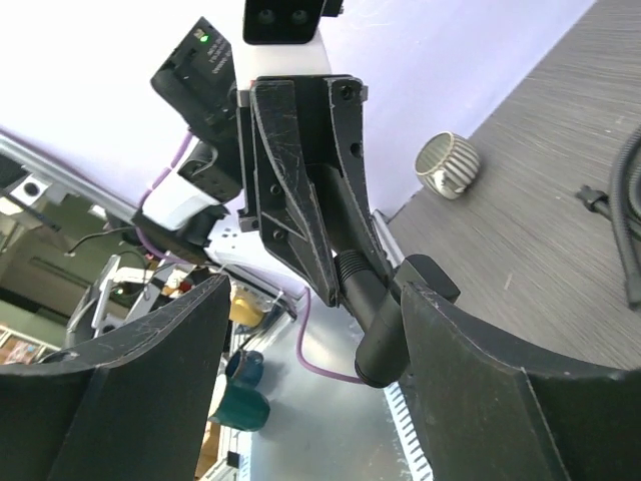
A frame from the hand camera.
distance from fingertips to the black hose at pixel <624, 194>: 413 mm
